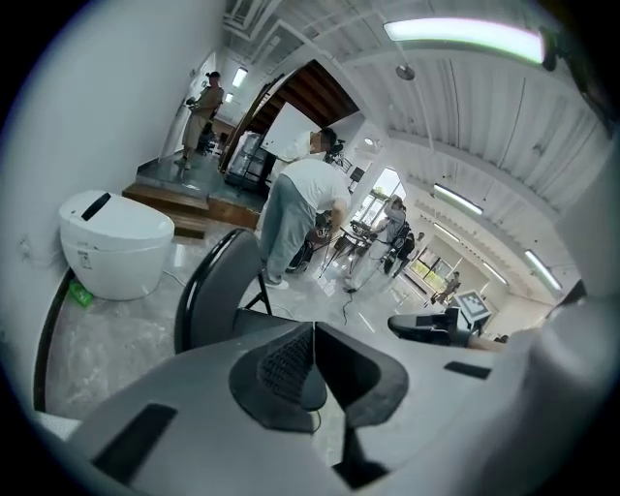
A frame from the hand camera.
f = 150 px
Q: Distance of point (426, 325) from the lens?
A: Its depth is about 0.20 m.
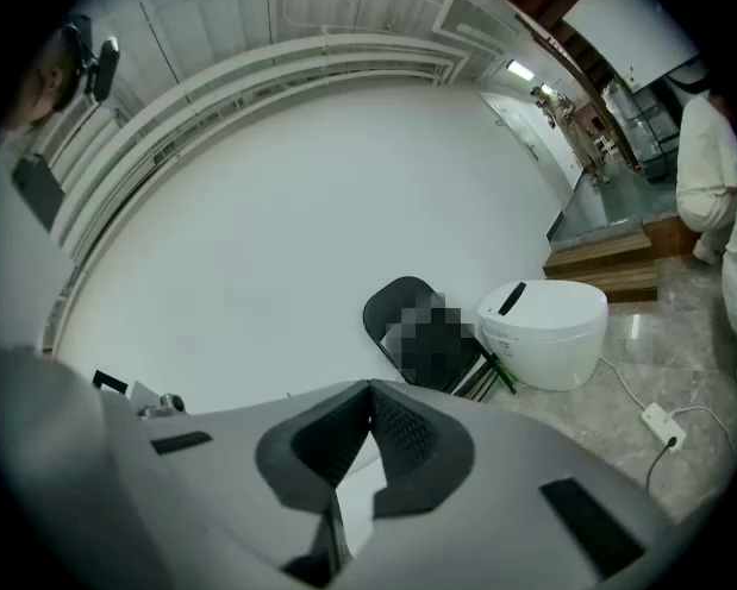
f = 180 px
Q: Distance of point (275, 150) from the lens?
A: Its depth is about 0.87 m.
